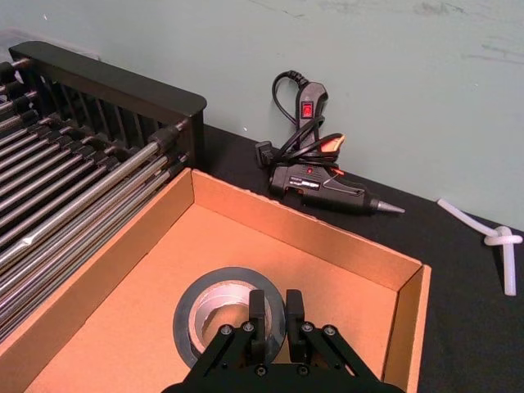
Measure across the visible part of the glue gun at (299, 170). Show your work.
Actual size ≈ 8.2 cm
Opposite edges: (269, 190), (344, 141)
Apparent size = √((344 − 269)² + (190 − 141)²) = 90 px
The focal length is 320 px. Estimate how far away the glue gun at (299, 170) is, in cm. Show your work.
Depth = focal length × actual size ÷ apparent size = 320 × 8.2 ÷ 90 = 29.2 cm
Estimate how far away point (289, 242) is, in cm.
27.0
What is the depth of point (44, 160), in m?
0.315
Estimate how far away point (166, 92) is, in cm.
26.6
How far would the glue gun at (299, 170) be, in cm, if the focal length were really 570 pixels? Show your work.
Depth = focal length × actual size ÷ apparent size = 570 × 8.2 ÷ 90 = 51.9 cm
